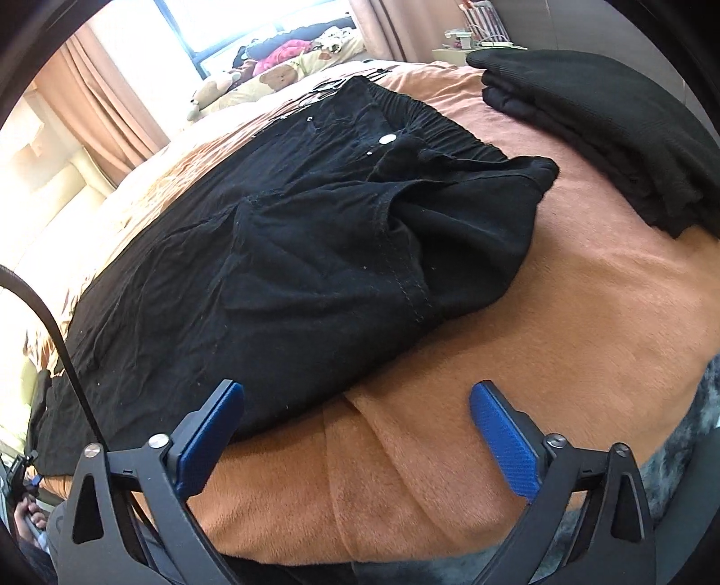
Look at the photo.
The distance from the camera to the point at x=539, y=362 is 112 millimeters.
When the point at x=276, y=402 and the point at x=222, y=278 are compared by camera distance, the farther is the point at x=222, y=278.
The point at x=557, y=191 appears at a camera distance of 166 millimeters.
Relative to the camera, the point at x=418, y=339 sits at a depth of 128 millimeters.
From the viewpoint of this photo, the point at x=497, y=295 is 122 millimeters away.
